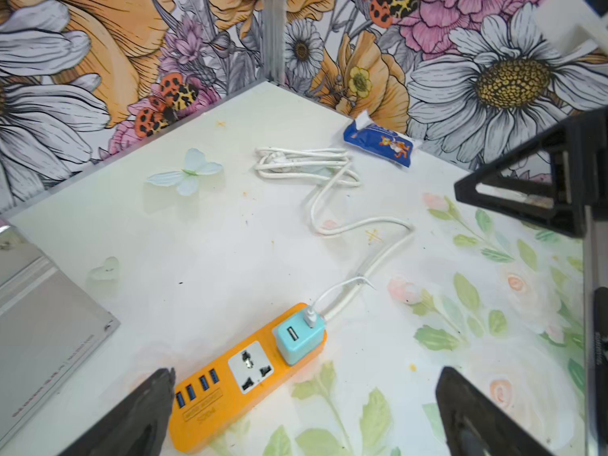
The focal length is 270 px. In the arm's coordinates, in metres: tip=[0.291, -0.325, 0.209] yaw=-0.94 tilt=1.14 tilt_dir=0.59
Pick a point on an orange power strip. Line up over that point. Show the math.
Orange power strip: at (221, 392)
Spot straight below the gripper: (289, 432)
Offset right in the image ≈ -0.064 m
Offset up in the image ≈ 0.026 m
Image right, in the arm's axes = (cos(yaw), sin(yaw)) = (cos(-0.94), sin(-0.94)) = (0.590, -0.808)
Image up, in the arm's axes = (-sin(yaw), cos(yaw)) = (0.808, 0.590)
Move = offset right × image right + offset up × image up = -0.064 × (0.590, -0.808) + 0.026 × (0.808, 0.590) = (-0.017, 0.067) m
Goal = tip + move = (0.291, -0.325) + (-0.017, 0.067) = (0.274, -0.258) m
Distance to move = √((-0.017)² + 0.067²) = 0.069 m
Already lined up (within 0.02 m)? 0.069 ≥ 0.02, so no
